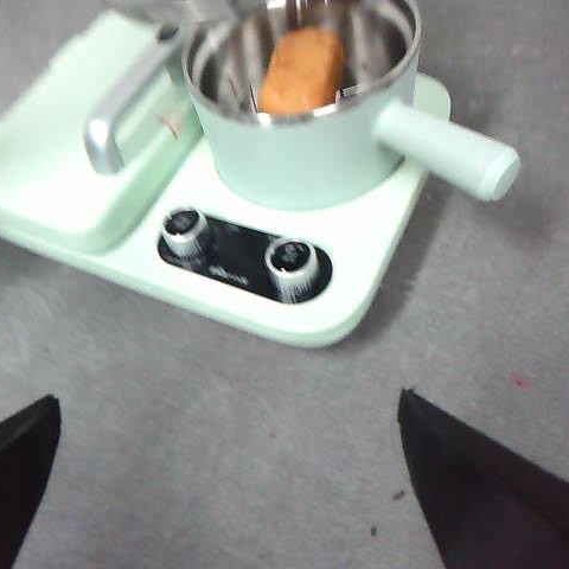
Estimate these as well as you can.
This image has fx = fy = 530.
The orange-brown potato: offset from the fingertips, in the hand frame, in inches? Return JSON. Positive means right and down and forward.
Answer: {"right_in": 1.9, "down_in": -2.9, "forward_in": 10.7}
